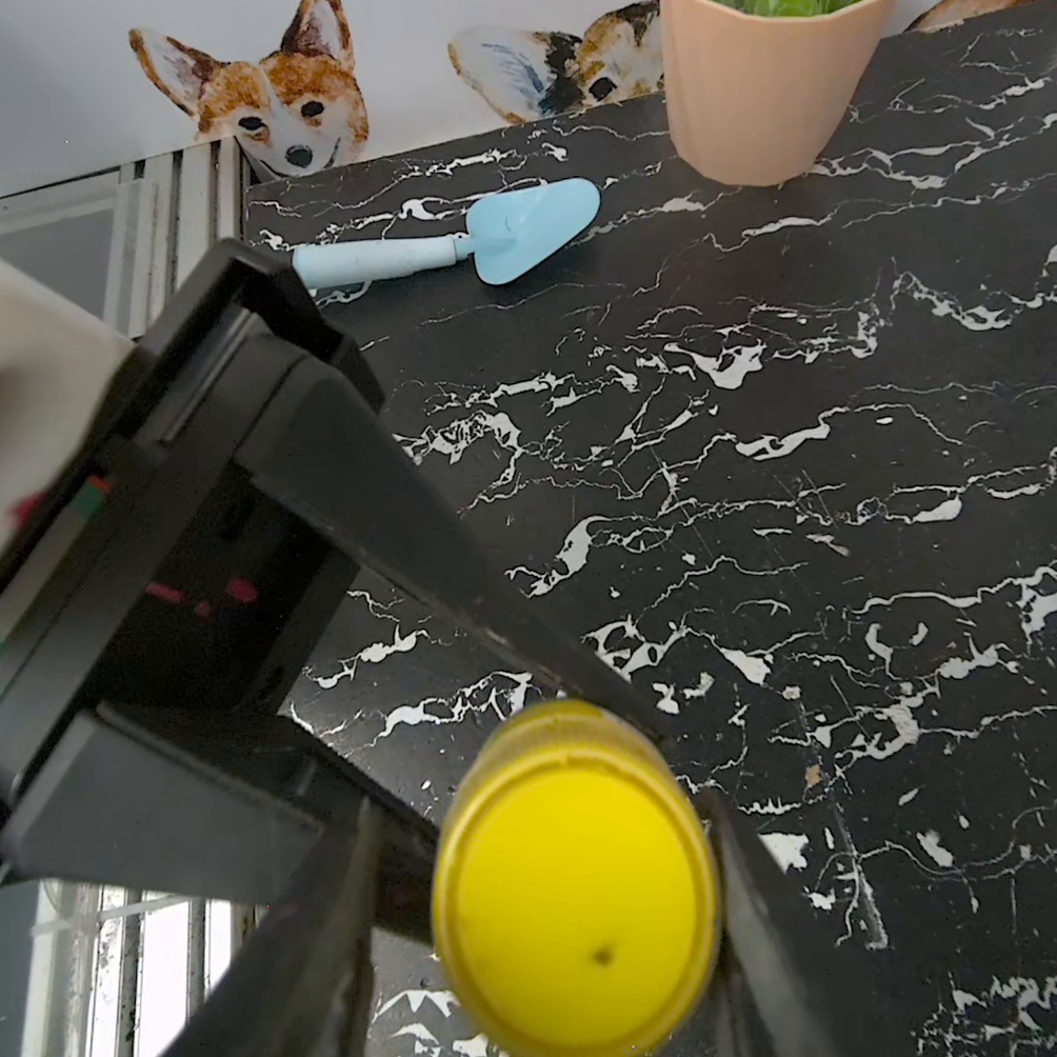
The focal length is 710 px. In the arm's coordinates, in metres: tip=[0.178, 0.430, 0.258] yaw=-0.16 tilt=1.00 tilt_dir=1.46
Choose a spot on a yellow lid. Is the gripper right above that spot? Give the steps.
Yellow lid: pixel (574, 895)
Going straight down, the gripper lands at: (544, 843)
Error right in the image ~ 0.004 m
Error up in the image ~ -0.005 m
Image right, in the arm's axes = (cos(yaw), sin(yaw)) = (cos(-0.16), sin(-0.16)) = (0.987, -0.159)
Image up, in the arm's axes = (-sin(yaw), cos(yaw)) = (0.159, 0.987)
Move = error right * image right + error up * image up = 0.004 * (0.987, -0.159) + (-0.005) * (0.159, 0.987) = (0.003, -0.006) m
Target = tip + move = (0.178, 0.430) + (0.003, -0.006) = (0.181, 0.424) m
Distance to move = sqrt(0.003**2 + (-0.006)**2) = 0.007 m
Lined up (within 0.02 m)? 0.007 < 0.02, so yes
